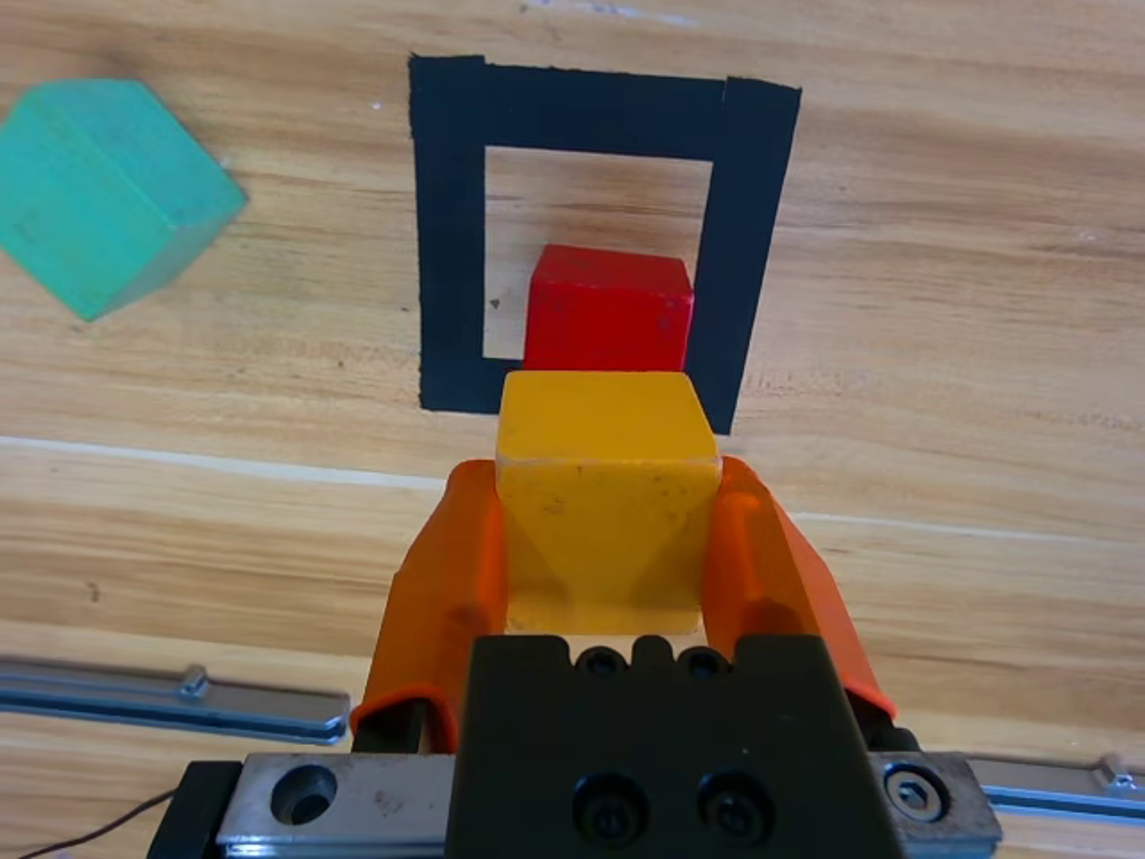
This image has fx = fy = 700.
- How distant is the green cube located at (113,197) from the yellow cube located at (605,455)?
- ~5.3 in
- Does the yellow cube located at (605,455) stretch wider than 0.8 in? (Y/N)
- Y
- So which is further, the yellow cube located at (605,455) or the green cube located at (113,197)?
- The green cube
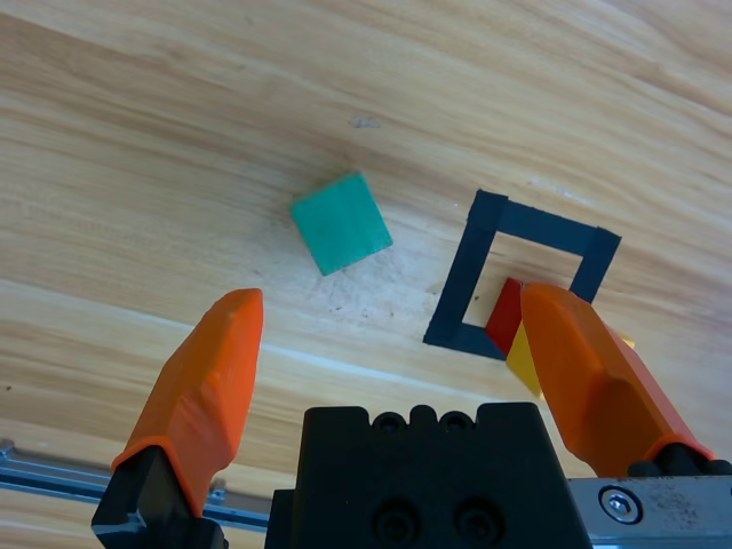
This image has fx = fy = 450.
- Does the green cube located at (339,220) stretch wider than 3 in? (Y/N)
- N
